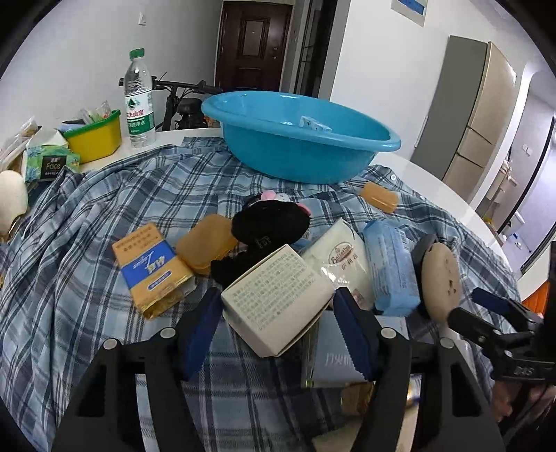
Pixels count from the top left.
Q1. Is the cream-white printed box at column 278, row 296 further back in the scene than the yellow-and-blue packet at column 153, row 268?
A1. No.

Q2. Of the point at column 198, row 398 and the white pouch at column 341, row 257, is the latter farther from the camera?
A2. Yes.

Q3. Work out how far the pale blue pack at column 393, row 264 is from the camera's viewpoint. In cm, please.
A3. 15.2 centimeters.

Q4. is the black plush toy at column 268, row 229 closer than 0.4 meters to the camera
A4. Yes.

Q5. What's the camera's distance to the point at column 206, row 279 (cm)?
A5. 18.1 centimeters.

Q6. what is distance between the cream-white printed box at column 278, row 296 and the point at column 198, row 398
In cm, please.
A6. 10.2 centimeters.

